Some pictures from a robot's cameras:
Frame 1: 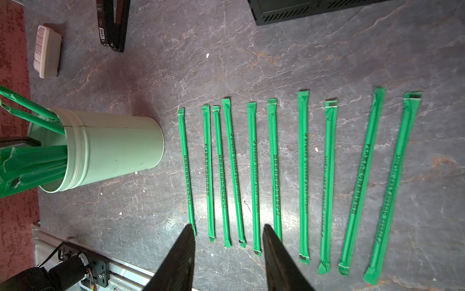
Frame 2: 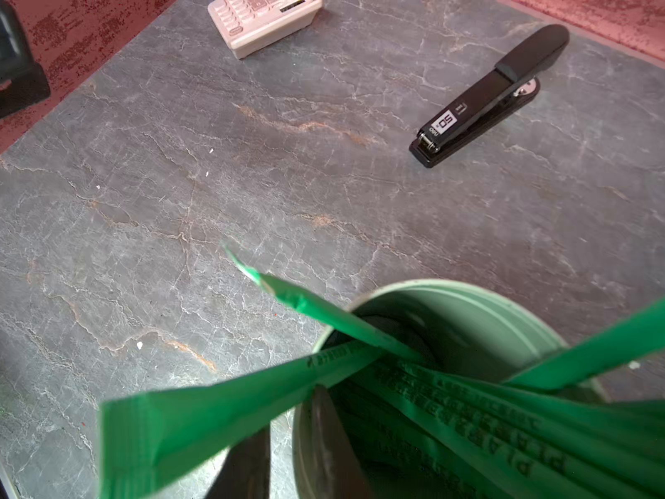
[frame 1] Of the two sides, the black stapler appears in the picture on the left.
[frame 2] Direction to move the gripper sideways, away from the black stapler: left.
